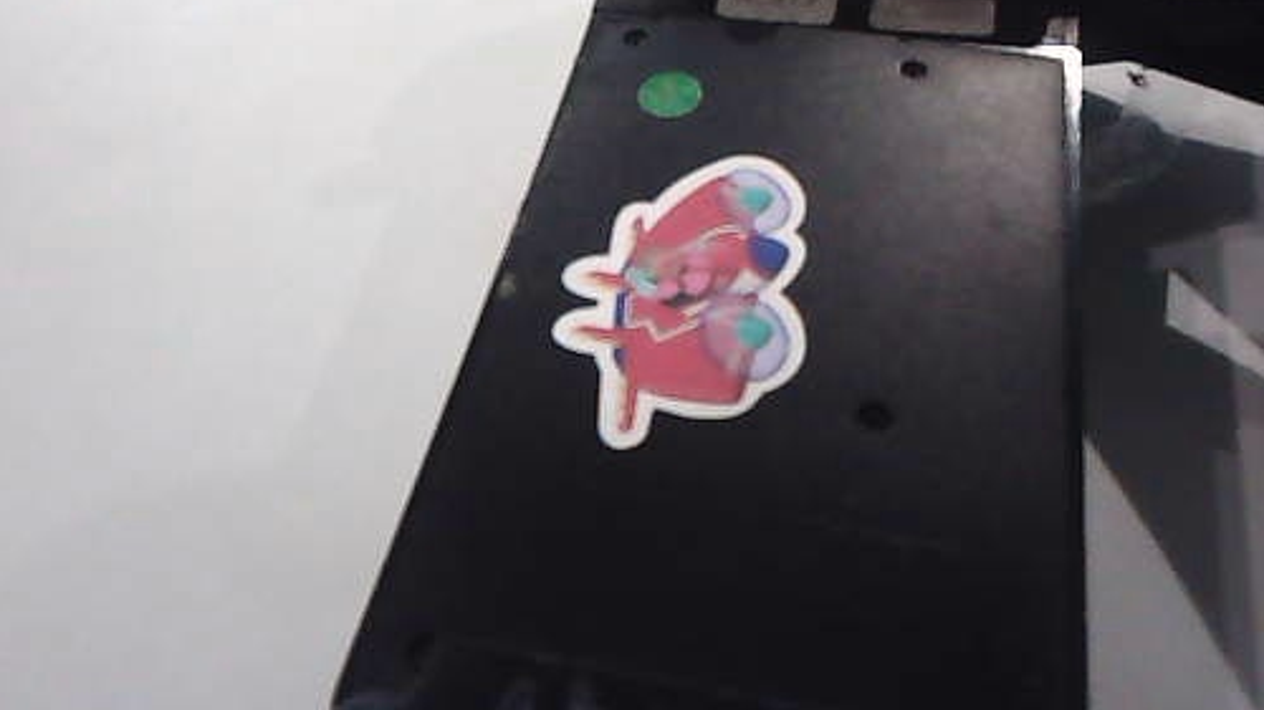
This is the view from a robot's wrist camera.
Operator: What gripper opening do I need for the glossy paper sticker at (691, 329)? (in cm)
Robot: 3.4
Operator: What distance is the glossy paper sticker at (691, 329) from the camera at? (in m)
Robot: 0.154
